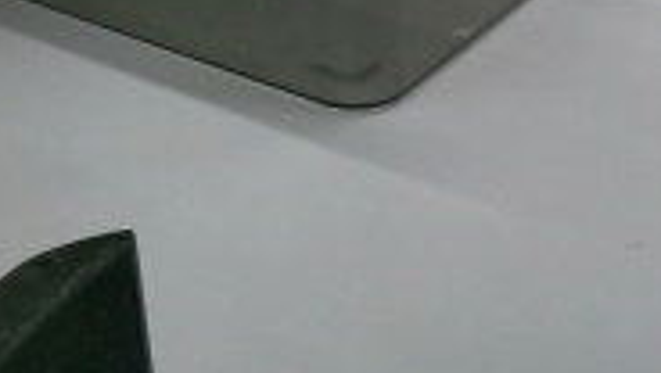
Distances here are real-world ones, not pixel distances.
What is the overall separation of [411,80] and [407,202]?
6.2 cm

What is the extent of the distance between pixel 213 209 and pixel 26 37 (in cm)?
13.7

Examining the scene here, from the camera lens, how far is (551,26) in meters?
0.319

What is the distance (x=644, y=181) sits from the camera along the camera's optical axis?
23.1cm

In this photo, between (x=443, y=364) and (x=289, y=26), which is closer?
(x=443, y=364)

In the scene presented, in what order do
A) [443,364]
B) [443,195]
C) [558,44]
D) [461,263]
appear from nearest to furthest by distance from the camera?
[443,364]
[461,263]
[443,195]
[558,44]

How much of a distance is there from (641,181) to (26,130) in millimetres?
194

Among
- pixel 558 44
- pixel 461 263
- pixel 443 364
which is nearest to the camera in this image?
pixel 443 364

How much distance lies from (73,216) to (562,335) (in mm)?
136

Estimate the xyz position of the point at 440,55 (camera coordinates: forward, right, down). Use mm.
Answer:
(285, 41, -48)

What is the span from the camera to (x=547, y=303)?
192 millimetres

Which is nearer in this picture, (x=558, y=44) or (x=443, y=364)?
(x=443, y=364)

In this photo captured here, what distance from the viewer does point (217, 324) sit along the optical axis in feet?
0.628

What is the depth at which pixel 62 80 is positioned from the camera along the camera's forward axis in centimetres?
28.9

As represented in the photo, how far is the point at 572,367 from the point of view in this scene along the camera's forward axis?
17.4 cm

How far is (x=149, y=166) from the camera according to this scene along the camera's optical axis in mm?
245

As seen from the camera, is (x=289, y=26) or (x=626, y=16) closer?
(x=289, y=26)

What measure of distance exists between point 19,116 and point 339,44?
0.353 feet

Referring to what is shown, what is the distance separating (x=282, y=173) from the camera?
0.789 ft

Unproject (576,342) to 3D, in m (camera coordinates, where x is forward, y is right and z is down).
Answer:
(0.180, 0.059, 0.037)

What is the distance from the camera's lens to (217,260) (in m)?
0.210

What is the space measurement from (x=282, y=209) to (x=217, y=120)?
0.178 feet

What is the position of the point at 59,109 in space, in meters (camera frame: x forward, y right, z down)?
(0.274, -0.088, -0.025)
